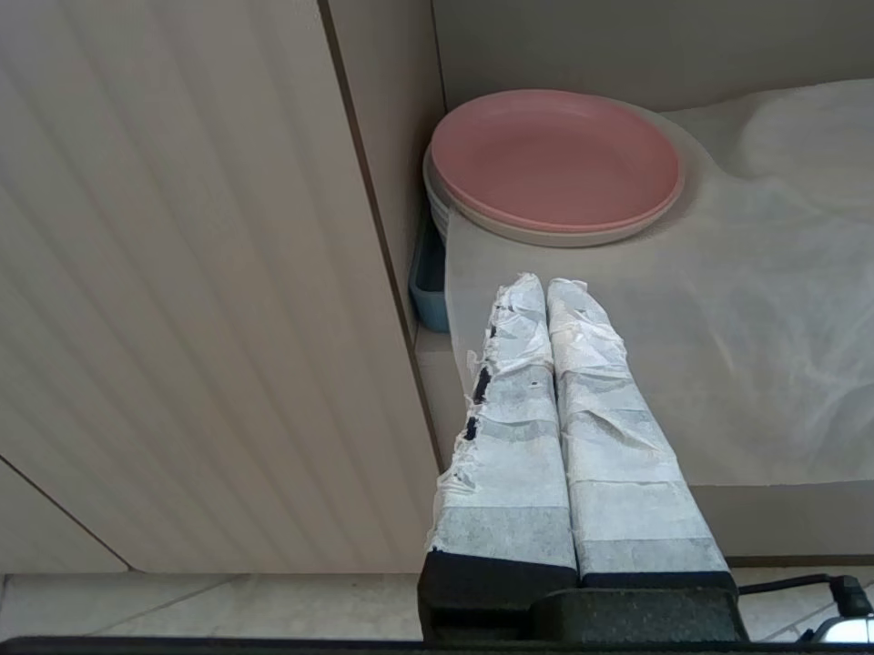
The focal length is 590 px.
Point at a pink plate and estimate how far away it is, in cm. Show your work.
Pixel: (554, 158)
Edges: (428, 152), (683, 185)
Size in the image = sqrt((683 - 428)**2 + (185 - 152)**2) = 257 px
Real size ~ 19.3 cm
Depth = focal length * real size / size in the image = 590 * 19.3 / 257 = 44.3 cm
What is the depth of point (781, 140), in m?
0.503
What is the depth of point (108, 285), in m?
0.368
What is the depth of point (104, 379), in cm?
42.9
